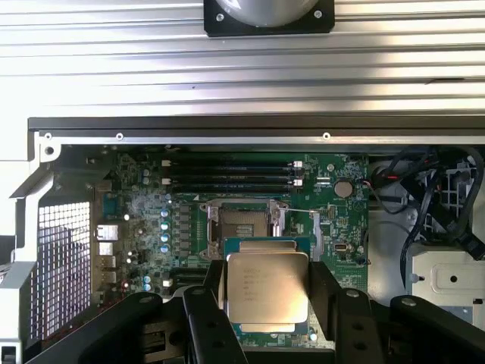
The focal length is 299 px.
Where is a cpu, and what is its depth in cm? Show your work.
Position in the image: (266, 289)
Edge pixels: (265, 240), (265, 332)
Apparent span = 332 - 240 = 92 px
Actual span ~ 4.3 cm
Depth = focal length * actual span / apparent span = 299 * 4.3 / 92 = 14.0 cm
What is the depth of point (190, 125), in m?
0.195
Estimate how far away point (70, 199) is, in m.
0.268
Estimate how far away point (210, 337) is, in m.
0.079
